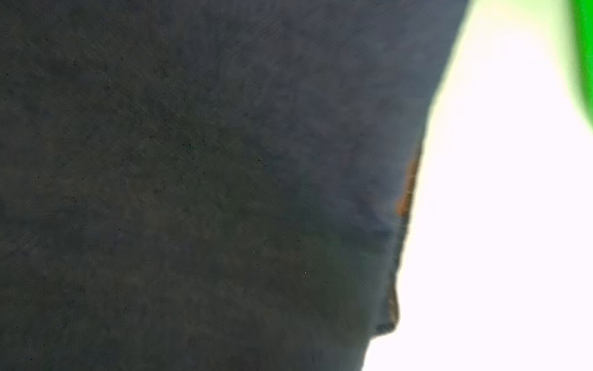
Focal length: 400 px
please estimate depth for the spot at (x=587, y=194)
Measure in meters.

0.147 m

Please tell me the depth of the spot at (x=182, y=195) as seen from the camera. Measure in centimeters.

10.4 cm

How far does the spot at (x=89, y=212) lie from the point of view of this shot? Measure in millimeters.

101 mm

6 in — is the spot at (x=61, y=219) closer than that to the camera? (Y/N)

Y

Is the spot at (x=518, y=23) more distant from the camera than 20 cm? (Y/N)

N

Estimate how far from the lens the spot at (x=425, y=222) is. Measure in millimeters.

132 mm

